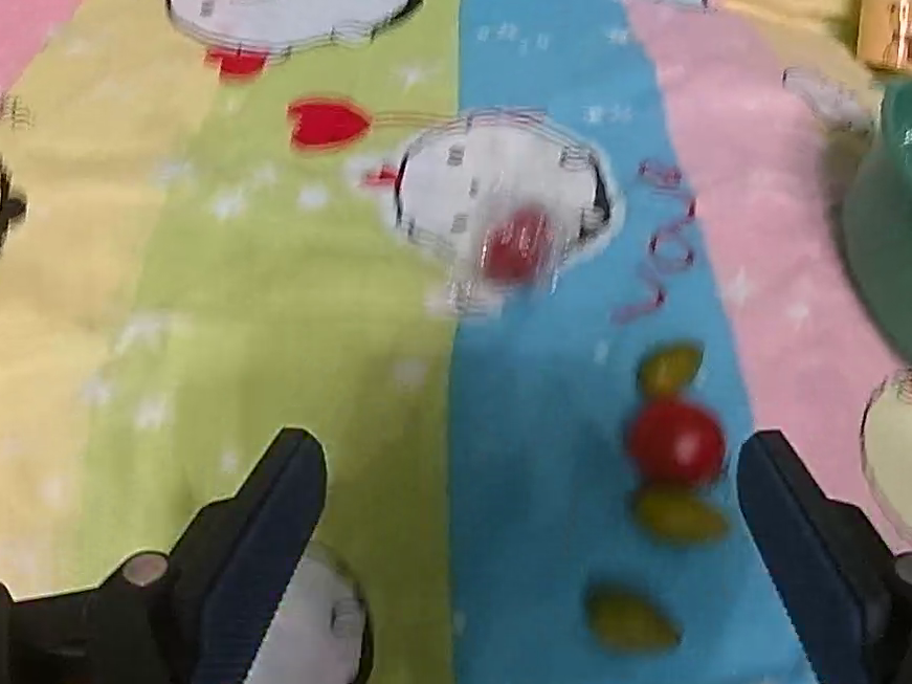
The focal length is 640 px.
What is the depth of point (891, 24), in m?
0.474
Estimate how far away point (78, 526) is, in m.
0.148
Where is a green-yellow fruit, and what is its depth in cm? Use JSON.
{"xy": [627, 622], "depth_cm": 16.9}
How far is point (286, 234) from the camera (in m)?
0.240
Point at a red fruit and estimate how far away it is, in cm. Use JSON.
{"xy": [673, 438], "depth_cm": 20.3}
